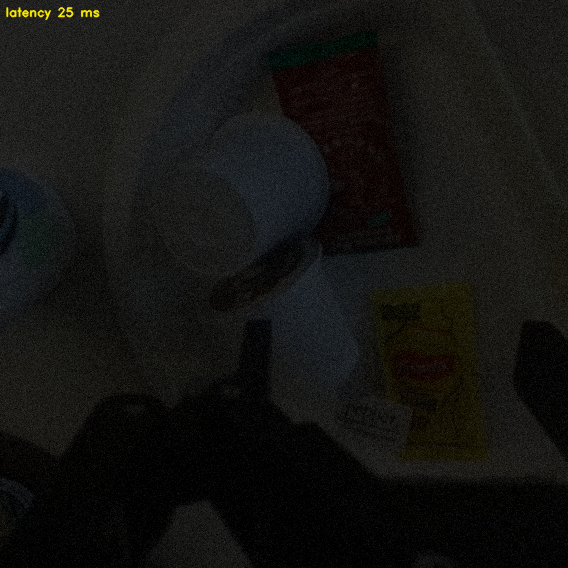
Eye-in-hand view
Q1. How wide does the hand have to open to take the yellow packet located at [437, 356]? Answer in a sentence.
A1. The real-world width of the yellow packet located at [437, 356] is close to 38 millimeters.

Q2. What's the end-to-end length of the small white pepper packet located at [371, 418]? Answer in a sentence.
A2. Along its longest axis, the small white pepper packet located at [371, 418] measures 32 millimeters.

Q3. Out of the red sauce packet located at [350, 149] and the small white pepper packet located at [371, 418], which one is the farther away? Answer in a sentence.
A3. Of the pair the red sauce packet located at [350, 149] and the small white pepper packet located at [371, 418], the one farther out is the small white pepper packet.

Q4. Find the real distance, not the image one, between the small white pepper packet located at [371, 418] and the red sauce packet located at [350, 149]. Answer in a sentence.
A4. From the small white pepper packet located at [371, 418] to the red sauce packet located at [350, 149] it is 114 millimeters.

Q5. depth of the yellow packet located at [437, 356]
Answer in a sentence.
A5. The yellow packet located at [437, 356] sits 227 millimeters from the camera.

